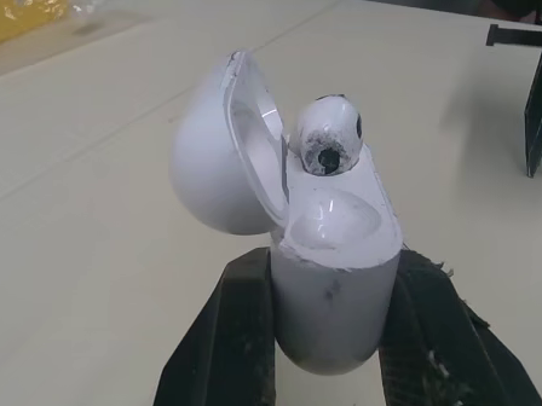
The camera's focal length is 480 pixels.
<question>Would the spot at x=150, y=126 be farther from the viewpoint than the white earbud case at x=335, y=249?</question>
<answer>yep</answer>
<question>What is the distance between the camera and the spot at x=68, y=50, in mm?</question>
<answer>464 millimeters</answer>
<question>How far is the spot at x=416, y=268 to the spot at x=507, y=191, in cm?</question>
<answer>23.0 centimeters</answer>
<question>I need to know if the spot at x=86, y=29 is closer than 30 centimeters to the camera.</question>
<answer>nope</answer>
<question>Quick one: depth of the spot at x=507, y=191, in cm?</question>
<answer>27.4 centimeters</answer>
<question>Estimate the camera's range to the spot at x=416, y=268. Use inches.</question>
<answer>3.0 inches</answer>
